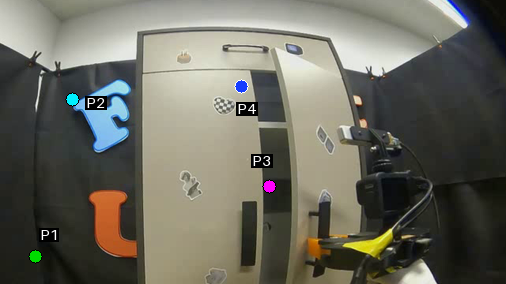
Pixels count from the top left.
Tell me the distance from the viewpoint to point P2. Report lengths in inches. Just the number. 34.4
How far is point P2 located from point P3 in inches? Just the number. 35.0
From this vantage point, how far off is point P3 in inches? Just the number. 29.7
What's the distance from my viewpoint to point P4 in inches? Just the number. 22.2
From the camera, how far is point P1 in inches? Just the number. 22.4
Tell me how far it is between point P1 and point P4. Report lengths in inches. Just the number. 37.7
